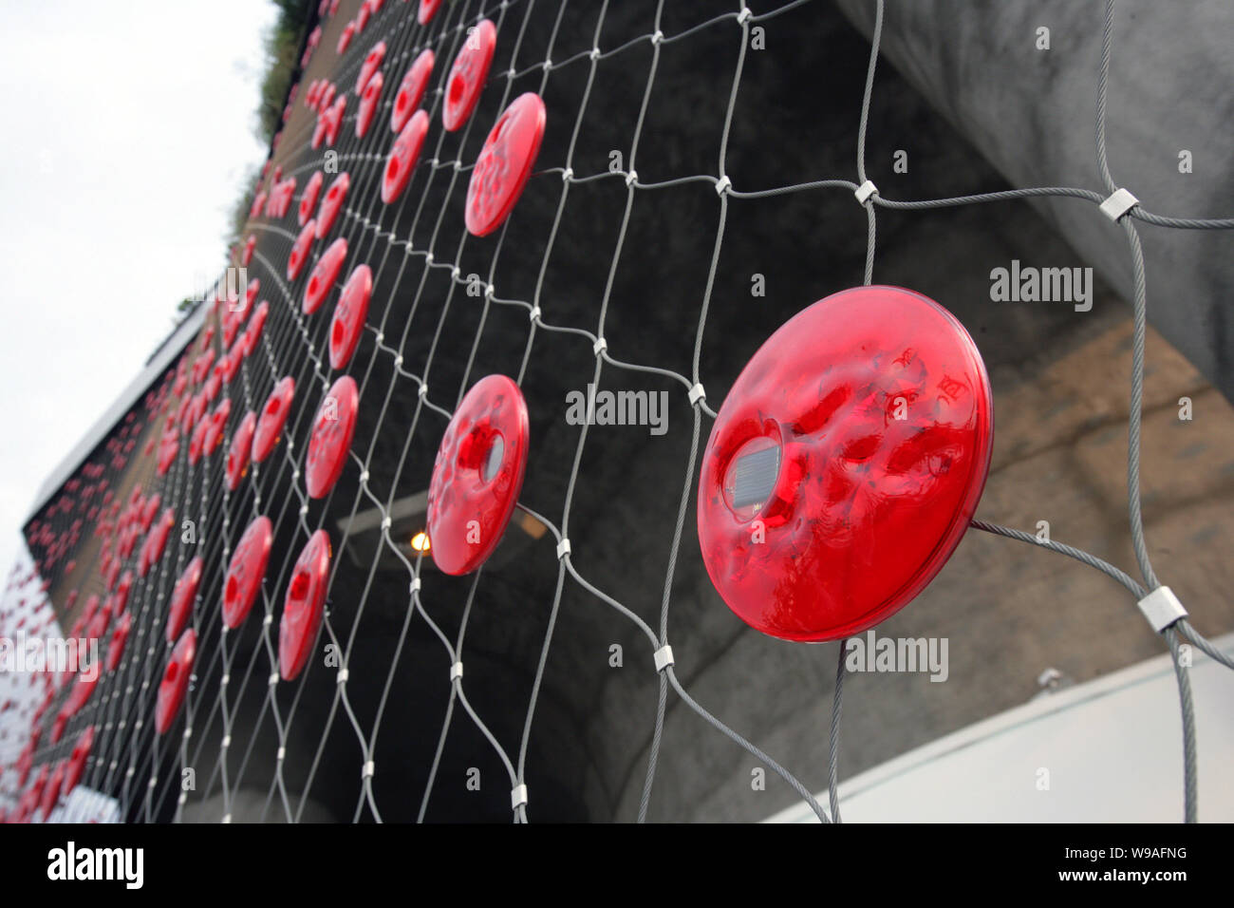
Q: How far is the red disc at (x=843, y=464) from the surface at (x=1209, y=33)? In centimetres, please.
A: About 23.7 centimetres.
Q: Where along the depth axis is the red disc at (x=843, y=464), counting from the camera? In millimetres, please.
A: 481 millimetres.
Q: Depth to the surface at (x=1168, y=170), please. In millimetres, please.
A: Maybe 485 millimetres.
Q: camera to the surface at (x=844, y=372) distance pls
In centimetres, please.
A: The camera is 48.7 centimetres from the surface at (x=844, y=372).
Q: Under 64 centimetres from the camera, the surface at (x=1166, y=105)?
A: yes
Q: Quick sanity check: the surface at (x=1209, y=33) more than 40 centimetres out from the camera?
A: yes
